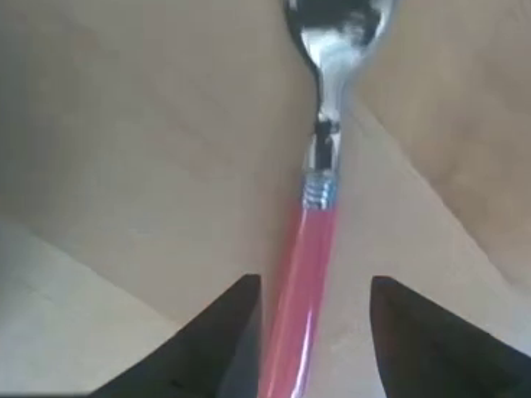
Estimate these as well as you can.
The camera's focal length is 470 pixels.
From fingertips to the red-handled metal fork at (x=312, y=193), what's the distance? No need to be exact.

The red-handled metal fork at (x=312, y=193) is 4 cm away.

